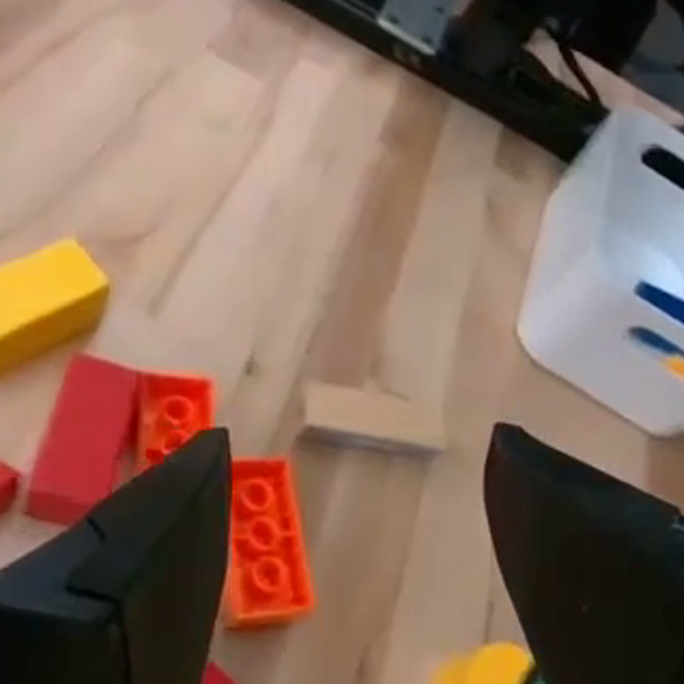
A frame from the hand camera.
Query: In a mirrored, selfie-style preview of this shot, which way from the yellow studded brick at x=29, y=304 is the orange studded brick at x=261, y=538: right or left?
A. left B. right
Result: A
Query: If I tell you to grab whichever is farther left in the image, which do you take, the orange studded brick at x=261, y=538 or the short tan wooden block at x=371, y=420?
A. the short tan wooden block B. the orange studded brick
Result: B
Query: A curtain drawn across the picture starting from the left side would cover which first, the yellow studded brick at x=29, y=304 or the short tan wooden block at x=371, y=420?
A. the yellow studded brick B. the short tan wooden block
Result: A
